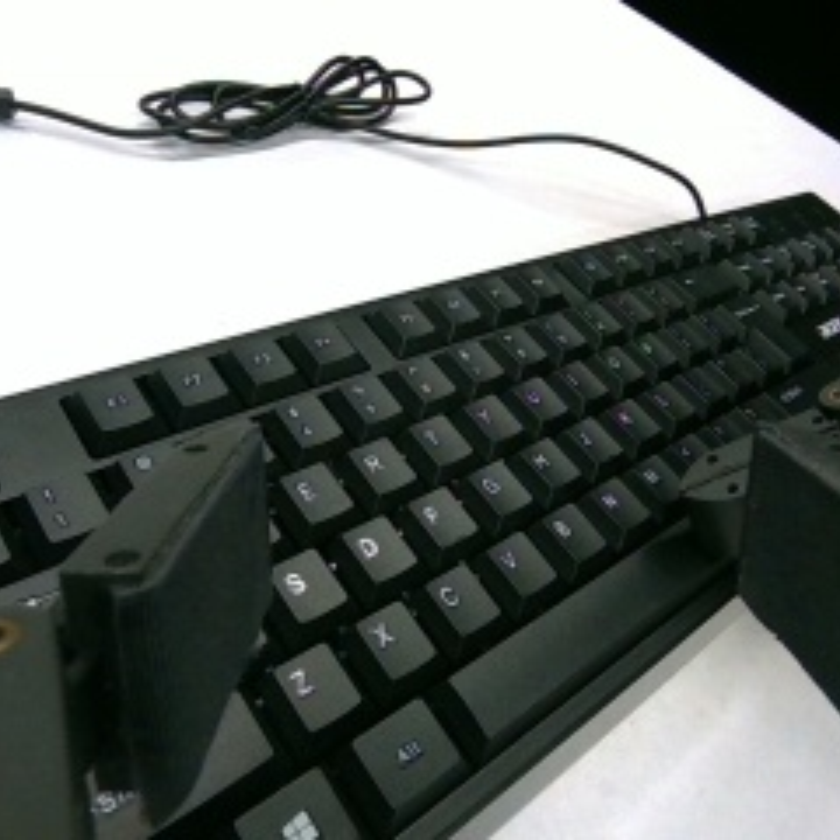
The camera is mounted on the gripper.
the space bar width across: 1.7 cm.
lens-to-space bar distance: 16.7 cm.
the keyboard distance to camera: 20.8 cm.
